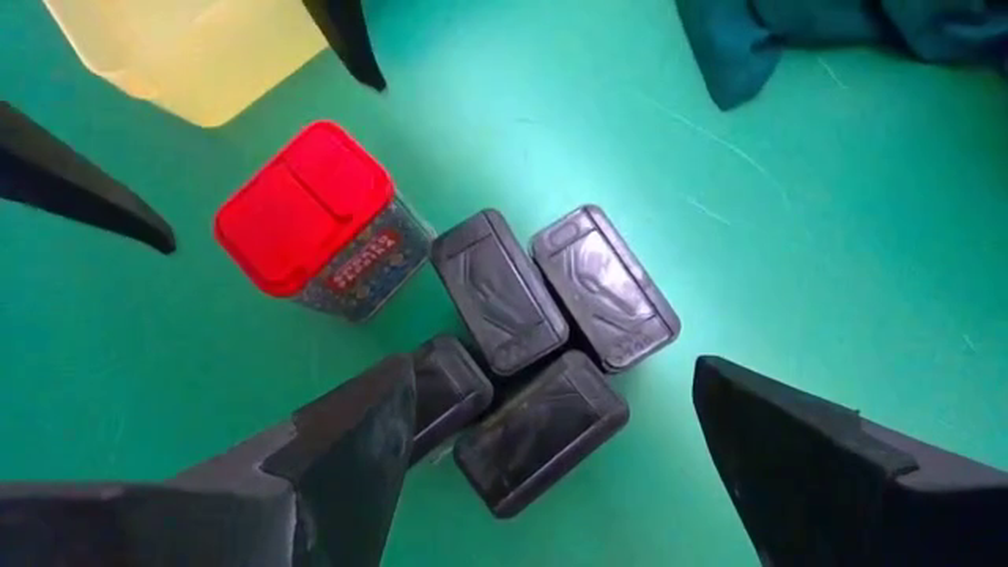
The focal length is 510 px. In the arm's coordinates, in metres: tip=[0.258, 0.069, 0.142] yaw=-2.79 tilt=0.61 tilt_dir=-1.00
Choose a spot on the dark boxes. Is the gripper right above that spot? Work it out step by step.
Dark boxes: pixel (536, 347)
Where the gripper would land: (567, 387)
Gap right in the picture ≈ -0.010 m
Gap up in the picture ≈ 0.013 m
Picture right, in the arm's axes = (cos(yaw), sin(yaw)) = (cos(-2.79), sin(-2.79)) = (-0.939, -0.344)
Picture up, in the arm's axes = (-sin(yaw), cos(yaw)) = (0.344, -0.939)
Move = gap right · picture right + gap up · picture up = -0.010 · (-0.939, -0.344) + 0.013 · (0.344, -0.939) = (0.014, -0.009) m
Target = tip + move = (0.258, 0.069) + (0.014, -0.009) = (0.272, 0.060) m
Distance to move = √(0.014² + (-0.009)²) = 0.017 m
Lined up (within 0.02 m)? 0.017 < 0.02, so yes
